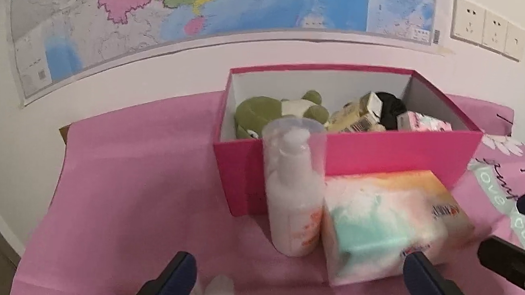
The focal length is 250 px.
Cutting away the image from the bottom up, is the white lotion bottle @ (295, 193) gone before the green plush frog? yes
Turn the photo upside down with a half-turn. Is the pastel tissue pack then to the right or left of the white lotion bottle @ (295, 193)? left
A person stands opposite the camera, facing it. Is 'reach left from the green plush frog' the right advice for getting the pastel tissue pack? yes
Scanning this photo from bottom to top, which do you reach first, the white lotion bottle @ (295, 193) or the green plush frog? the white lotion bottle
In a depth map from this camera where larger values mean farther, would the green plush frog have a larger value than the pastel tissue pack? yes
